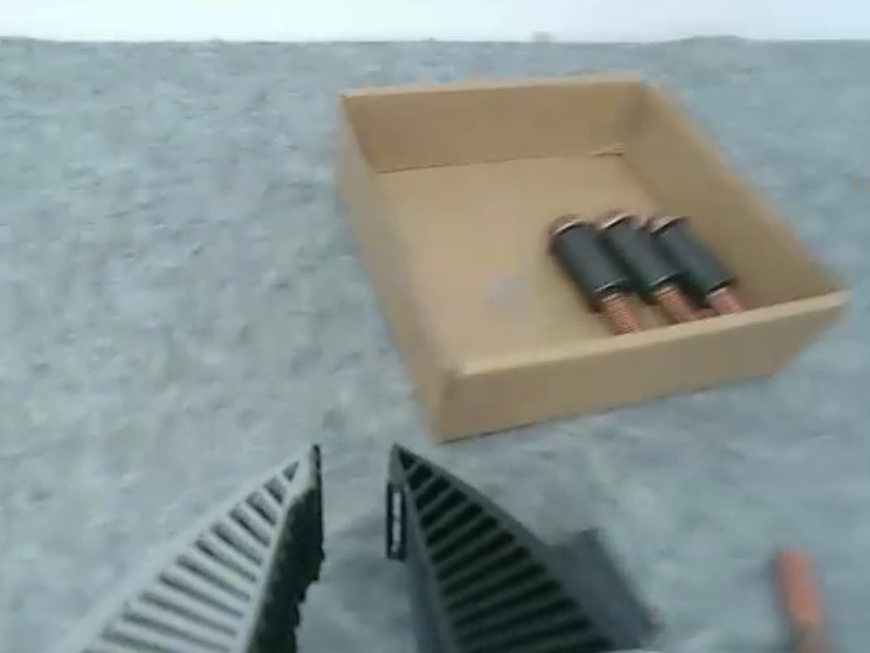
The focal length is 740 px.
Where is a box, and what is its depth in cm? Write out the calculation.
Pixel: (480, 267)
Edge pixels: (368, 272), (758, 195)
Size in the image = √((758 - 368)² + (272 - 195)²) = 398 px
Actual size ≈ 14.0 cm
Distance = focal length × actual size / size in the image = 740 × 14.0 / 398 = 26.0 cm
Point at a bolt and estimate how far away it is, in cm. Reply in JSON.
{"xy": [803, 612], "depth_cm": 19.7}
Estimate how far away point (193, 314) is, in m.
0.246
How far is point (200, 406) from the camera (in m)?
0.225
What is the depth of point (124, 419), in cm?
22.1
